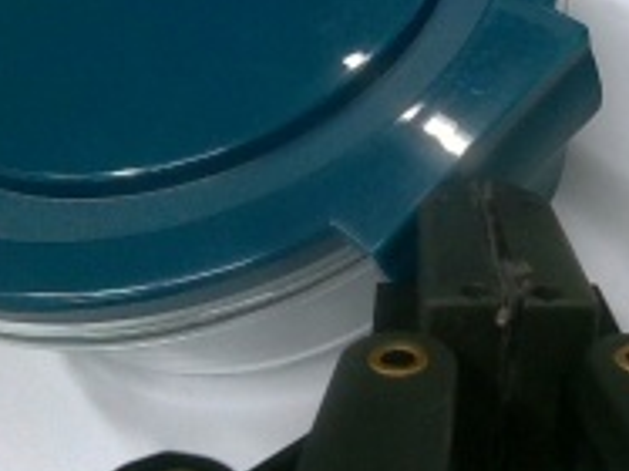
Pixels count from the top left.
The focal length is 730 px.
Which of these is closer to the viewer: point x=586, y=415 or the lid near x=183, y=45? point x=586, y=415
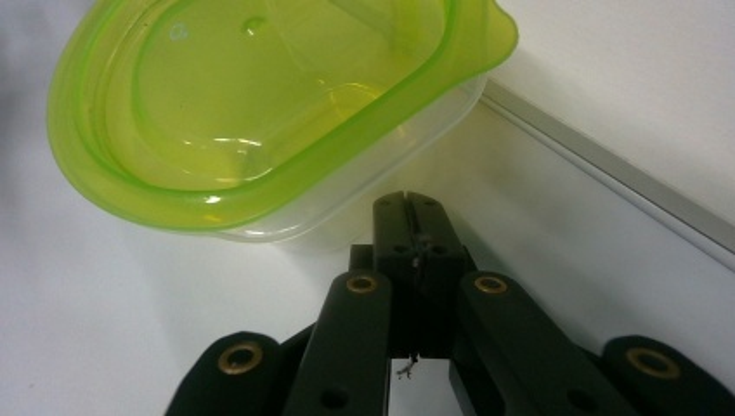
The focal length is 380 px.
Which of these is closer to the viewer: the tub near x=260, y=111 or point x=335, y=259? point x=335, y=259
